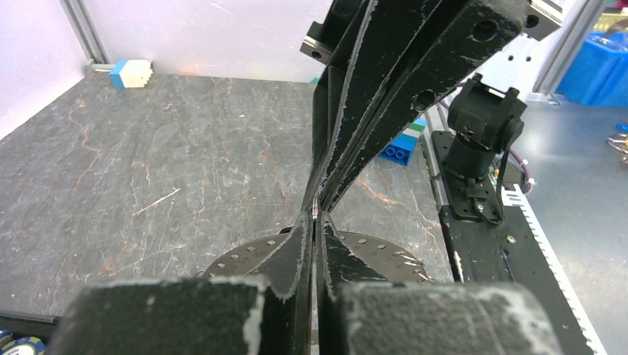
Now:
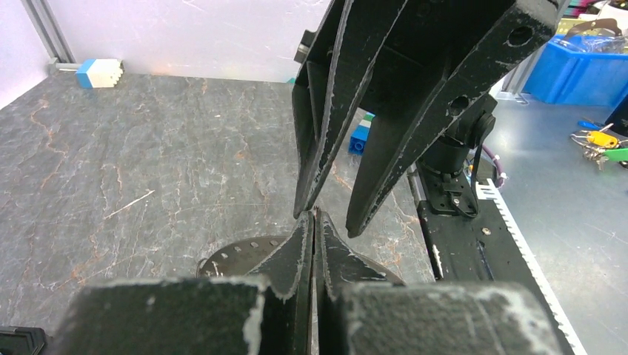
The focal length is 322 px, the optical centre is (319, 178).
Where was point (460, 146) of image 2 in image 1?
[485, 150]
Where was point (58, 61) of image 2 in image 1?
[94, 62]
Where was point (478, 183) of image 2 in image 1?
[504, 189]
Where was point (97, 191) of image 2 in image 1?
[127, 189]
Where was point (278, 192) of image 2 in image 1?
[299, 193]
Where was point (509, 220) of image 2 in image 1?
[536, 228]
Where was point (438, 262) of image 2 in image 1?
[459, 270]
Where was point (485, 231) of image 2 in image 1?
[510, 239]
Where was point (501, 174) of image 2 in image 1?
[529, 180]
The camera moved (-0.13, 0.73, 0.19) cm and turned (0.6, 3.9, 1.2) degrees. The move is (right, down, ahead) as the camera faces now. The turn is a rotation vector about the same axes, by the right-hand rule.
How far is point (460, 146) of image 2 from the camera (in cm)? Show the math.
Same point in image 1: (485, 150)
Lens distortion: small
Corrected for the turn = (485, 150) rotated by (-0.6, -3.9, -1.2) degrees = (457, 151)
Shift in y = 151 - 146 = 5 px, too small to triangulate
Depth ~ 45.6 cm
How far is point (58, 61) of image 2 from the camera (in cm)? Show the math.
Same point in image 1: (94, 62)
Lens distortion: small
Corrected for the turn = (94, 62) rotated by (-0.6, -3.9, -1.2) degrees = (58, 65)
Shift in y = 65 - 61 = 4 px, too small to triangulate
Depth ~ 69.1 cm
